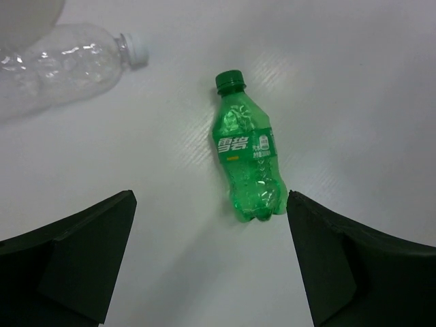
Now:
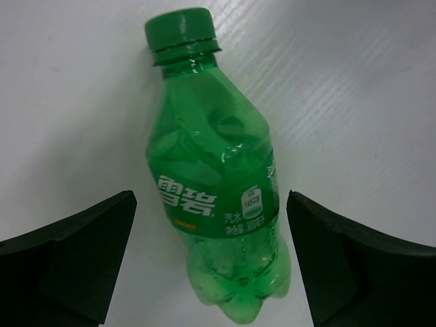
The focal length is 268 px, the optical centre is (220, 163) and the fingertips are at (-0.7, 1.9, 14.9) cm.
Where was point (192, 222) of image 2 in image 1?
[236, 155]
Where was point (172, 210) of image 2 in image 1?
[226, 154]
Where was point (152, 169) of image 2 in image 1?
[215, 138]
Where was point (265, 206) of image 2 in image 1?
[270, 147]
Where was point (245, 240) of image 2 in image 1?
[262, 163]
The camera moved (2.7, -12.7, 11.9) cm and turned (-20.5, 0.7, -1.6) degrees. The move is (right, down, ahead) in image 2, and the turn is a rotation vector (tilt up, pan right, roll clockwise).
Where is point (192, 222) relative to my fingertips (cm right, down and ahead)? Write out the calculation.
Match in image 1: (236, 155)
Lens distortion: small
Corrected for the turn = (236, 155) rotated by (20.5, -0.7, 1.6) degrees = (235, 54)
Disparity in y = 54 − 222 = -168 px
Pixels from centre = 54 − 163 = -109 px
Depth = (focal length × move down − pixels from centre × move ahead) / disparity = (268 × (-12.7) − (-109) × 11.9) / (-168) = (-3403.6 − (-1297.1)) / (-168) = -2106.5 / (-168) = 12.5 cm
Right of the camera = (x − centre x) × depth / focal length = (192 − 220) × 12.5 / 268 = -1.3 cm
Down from the camera = (y − centre y) × depth / focal length = (222 − 163) × 12.5 / 268 = 2.8 cm
From the fingertips = (right, down, depth) − fingertips = (-1.3, 2.8, 12.5) − (-0.7, 1.9, 14.9) = (-0.6, 0.9, -2.4) cm
Between the fingers? maybe
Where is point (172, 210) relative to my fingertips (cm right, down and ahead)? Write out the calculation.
Match in image 1: (226, 154)
Lens distortion: small
Corrected for the turn = (226, 154) rotated by (20.5, -0.7, 1.6) degrees = (225, 53)
Disparity in y = 53 − 210 = -157 px
Pixels from centre = 53 − 163 = -110 px
Depth = (focal length × move down − pixels from centre × move ahead) / disparity = (268 × (-12.7) − (-110) × 11.9) / (-157) = (-3403.6 − (-1309)) / (-157) = -2094.6 / (-157) = 13.3 cm
Right of the camera = (x − centre x) × depth / focal length = (172 − 220) × 13.3 / 268 = -2.4 cm
Down from the camera = (y − centre y) × depth / focal length = (210 − 163) × 13.3 / 268 = 2.3 cm
From the fingertips = (right, down, depth) − fingertips = (-2.4, 2.3, 13.3) − (-0.7, 1.9, 14.9) = (-1.7, 0.4, -1.6) cm
Between the fingers? yes
